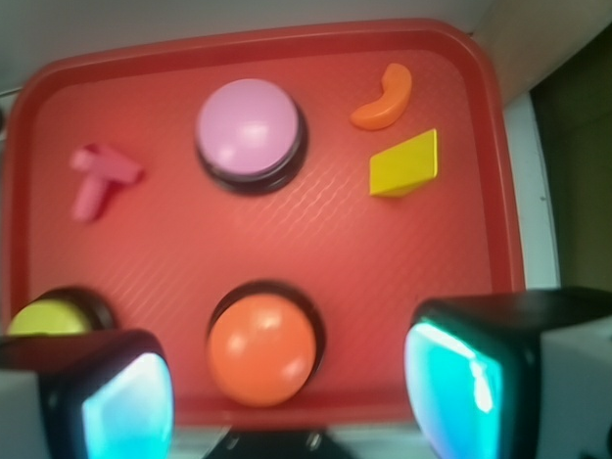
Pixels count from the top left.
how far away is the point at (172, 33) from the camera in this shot Around 25.5 cm.
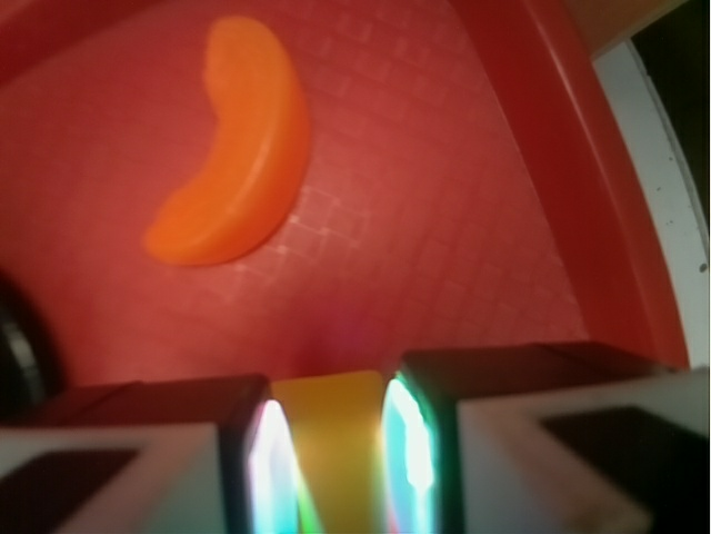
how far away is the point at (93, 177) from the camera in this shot Around 9.0 cm.
